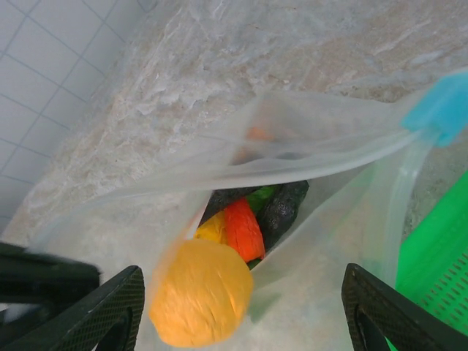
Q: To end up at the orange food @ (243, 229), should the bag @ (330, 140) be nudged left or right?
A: Left
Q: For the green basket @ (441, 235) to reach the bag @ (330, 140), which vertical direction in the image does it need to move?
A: Up
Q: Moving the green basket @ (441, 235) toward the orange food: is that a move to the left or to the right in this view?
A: Left
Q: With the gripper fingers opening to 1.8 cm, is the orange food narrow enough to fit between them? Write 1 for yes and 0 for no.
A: 0
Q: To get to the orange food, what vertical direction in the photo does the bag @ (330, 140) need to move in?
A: Down
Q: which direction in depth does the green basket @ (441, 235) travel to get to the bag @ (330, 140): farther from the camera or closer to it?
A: Farther
